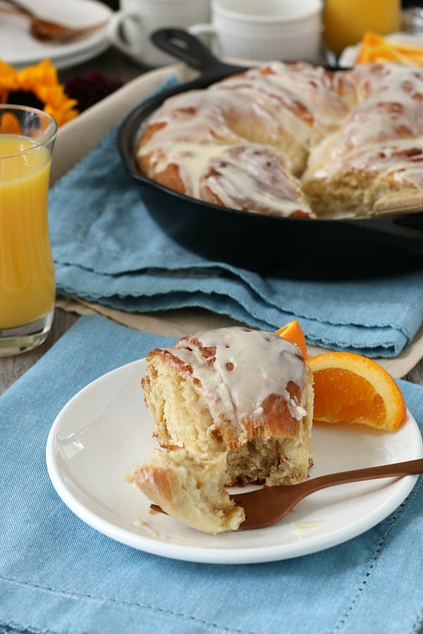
<question>So how much further back is the point at x=109, y=192 than the point at x=182, y=280, then (cm)?</question>
<answer>15.4 cm</answer>
<question>Is the skillet handle at x=191, y=51 more in the foreground than the orange wedge in background at x=355, y=392?</question>
<answer>no</answer>
<question>Is the point at x=334, y=530 in excess of 100 cm from the lens?</question>
<answer>no</answer>
<question>Taking depth into account, what's the distance between the orange wedge in background at x=355, y=392 and the skillet handle at x=191, y=51 (cm)?</question>
<answer>50.2 cm</answer>
<question>Range to the point at x=389, y=484 (cm)?</question>
<answer>62.2 cm</answer>
